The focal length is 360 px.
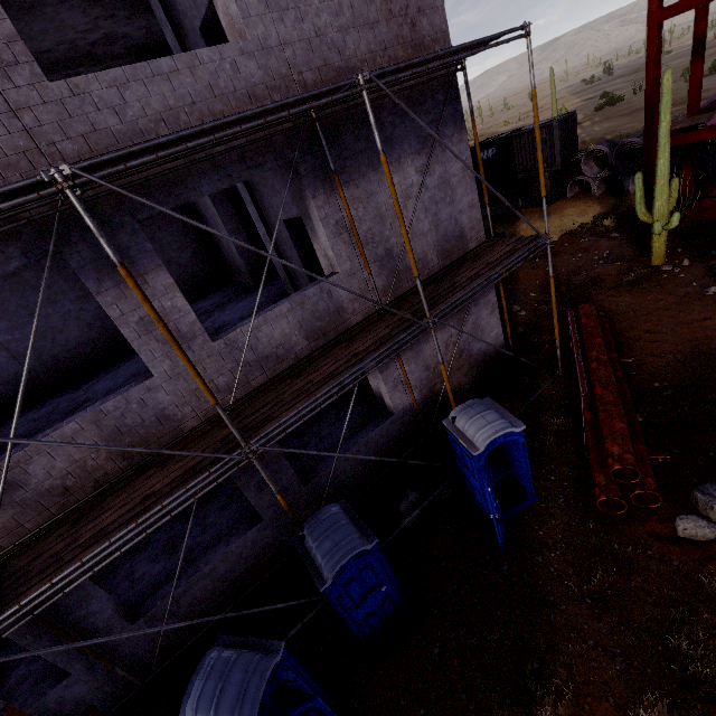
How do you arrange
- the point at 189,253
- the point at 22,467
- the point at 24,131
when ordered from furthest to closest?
the point at 189,253
the point at 22,467
the point at 24,131

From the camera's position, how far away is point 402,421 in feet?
31.5

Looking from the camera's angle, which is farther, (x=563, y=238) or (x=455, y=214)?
(x=563, y=238)

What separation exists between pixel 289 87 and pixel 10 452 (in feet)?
23.6

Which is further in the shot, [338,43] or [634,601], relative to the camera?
[338,43]

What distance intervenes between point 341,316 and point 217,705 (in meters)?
6.37

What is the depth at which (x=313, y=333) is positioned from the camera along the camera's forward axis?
24.8ft

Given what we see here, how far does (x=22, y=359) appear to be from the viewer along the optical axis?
36.7ft

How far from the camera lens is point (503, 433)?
6652mm

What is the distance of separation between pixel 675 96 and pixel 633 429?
78632 millimetres

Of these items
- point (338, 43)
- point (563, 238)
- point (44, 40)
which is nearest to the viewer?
point (338, 43)

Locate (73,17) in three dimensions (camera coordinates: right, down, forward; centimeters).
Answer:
(-653, -781, 821)

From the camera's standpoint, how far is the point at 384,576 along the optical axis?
616 cm

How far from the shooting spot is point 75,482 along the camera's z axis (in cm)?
579

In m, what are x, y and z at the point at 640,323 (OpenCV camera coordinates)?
(8.96, -1.08, 11.35)

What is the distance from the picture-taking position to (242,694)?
447cm

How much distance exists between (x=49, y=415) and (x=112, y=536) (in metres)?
6.95

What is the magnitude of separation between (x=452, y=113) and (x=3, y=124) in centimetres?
803

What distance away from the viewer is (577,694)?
511cm

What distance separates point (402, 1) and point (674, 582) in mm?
11442

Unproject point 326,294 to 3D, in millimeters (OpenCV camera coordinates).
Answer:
(-667, -1323, 7492)

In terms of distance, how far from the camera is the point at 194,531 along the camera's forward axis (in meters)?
9.80

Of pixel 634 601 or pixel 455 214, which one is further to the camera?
pixel 455 214
